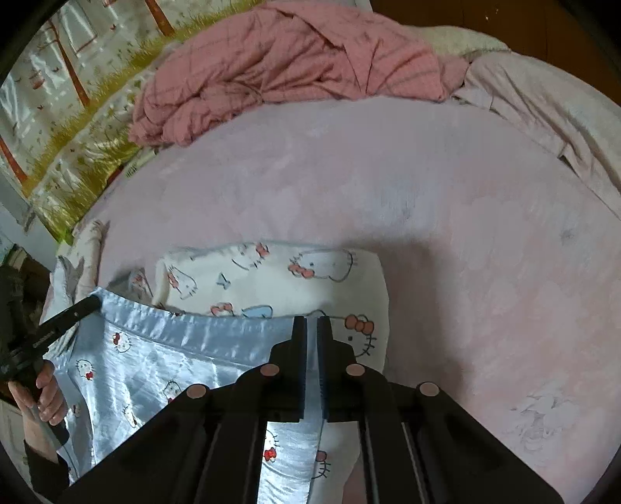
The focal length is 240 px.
how far away is the spot at pixel (x=197, y=311) from the camera in this shot
Give it in mm. Tell me briefly.
The spot at pixel (x=197, y=311) sits about 204 millimetres away.
Is the spot at pixel (x=279, y=162) nearer the camera than the spot at pixel (x=273, y=222) is? Yes or no?
No.
How much distance separates the camera from the spot at pixel (x=459, y=166), in mm? Tell me briefly.
The spot at pixel (x=459, y=166) sits about 193 millimetres away.
Please tell me whether the spot at pixel (x=326, y=367) or the spot at pixel (x=266, y=245) is farther from the camera. Tell me briefly.
I think the spot at pixel (x=266, y=245).
How far back from the lens is the spot at pixel (x=238, y=206), in mm? Tell me briefly.
Maybe 268 millimetres.
